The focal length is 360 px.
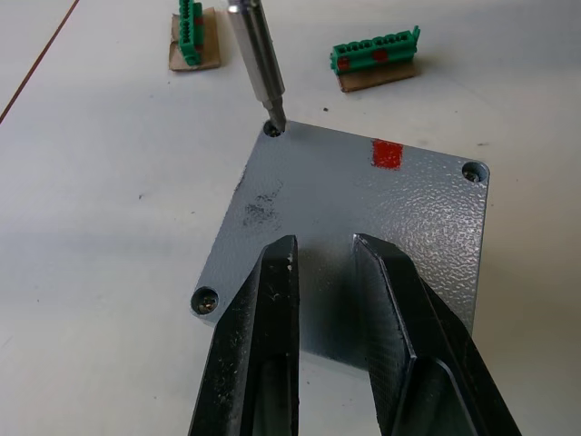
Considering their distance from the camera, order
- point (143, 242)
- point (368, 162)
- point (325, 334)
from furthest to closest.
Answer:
point (143, 242)
point (368, 162)
point (325, 334)

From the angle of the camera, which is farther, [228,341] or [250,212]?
[250,212]

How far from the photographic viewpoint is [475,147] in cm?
18.5

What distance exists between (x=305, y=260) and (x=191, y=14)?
0.183m

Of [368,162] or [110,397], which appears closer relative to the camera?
[368,162]

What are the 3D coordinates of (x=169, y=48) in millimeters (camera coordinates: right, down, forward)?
(-77, -106, 224)

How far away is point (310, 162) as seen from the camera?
0.385ft

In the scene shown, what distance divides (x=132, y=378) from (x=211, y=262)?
0.078m

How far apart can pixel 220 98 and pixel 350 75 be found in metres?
0.076

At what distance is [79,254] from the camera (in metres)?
0.168

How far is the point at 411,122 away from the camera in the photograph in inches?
7.61

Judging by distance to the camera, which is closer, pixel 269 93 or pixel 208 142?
pixel 269 93

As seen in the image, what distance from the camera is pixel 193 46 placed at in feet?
0.665

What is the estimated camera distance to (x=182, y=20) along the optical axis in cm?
21.0

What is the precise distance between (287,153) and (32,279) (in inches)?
5.38

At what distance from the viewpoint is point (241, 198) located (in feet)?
0.372

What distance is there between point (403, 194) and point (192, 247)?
101 mm

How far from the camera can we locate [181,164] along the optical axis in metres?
0.188

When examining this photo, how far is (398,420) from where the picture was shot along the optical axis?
0.219 ft

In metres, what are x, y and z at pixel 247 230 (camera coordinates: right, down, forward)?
(-0.013, 0.004, 0.109)

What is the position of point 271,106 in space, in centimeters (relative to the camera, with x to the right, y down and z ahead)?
(-0.6, -3.2, 10.3)

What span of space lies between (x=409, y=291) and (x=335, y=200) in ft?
0.154

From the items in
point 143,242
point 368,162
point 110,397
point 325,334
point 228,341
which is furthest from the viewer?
point 143,242
